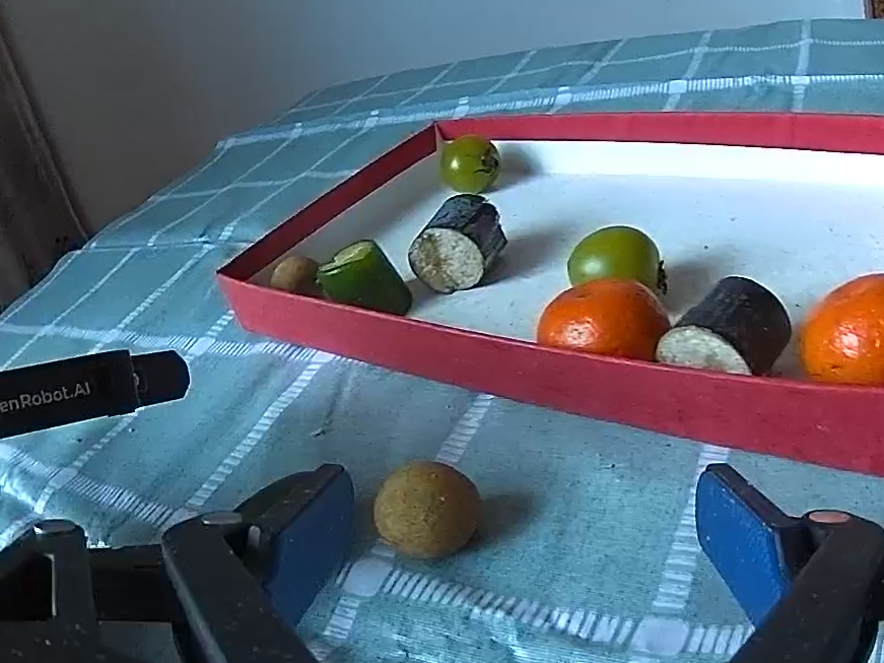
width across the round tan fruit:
3.1 cm
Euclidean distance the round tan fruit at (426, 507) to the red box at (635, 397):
7.2 cm
